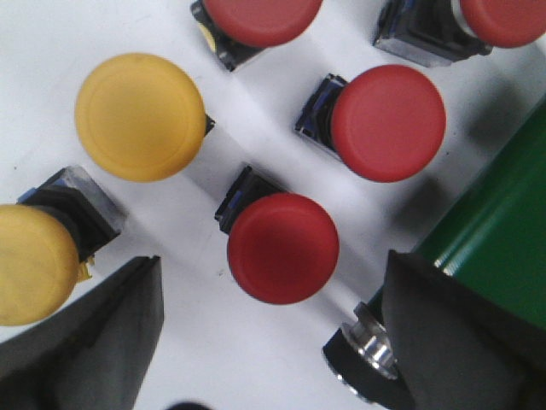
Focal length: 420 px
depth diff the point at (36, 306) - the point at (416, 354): 3 centimeters
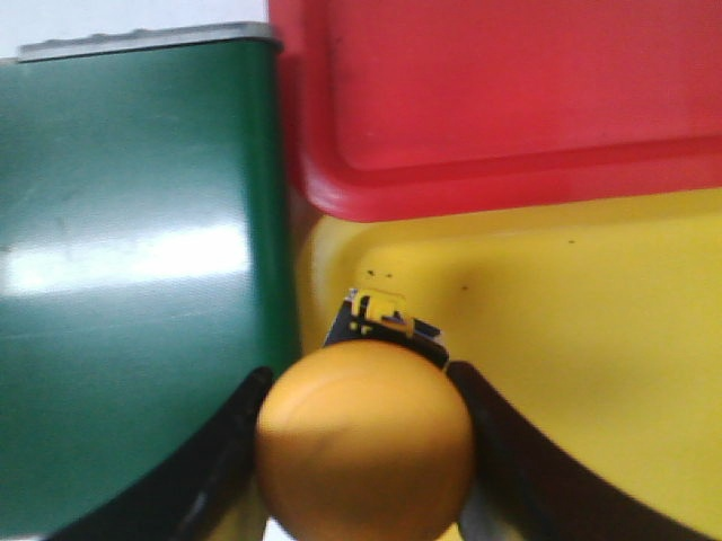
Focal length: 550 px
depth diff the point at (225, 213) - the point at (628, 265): -7 centimeters
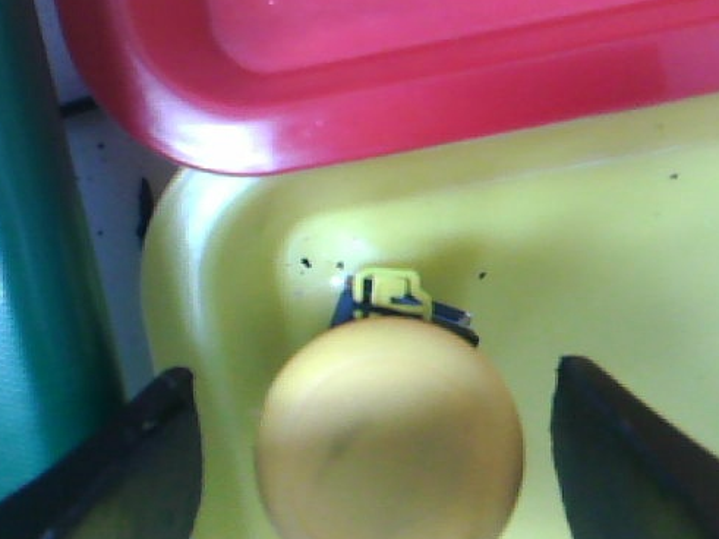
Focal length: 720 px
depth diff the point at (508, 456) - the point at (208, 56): -5 centimeters
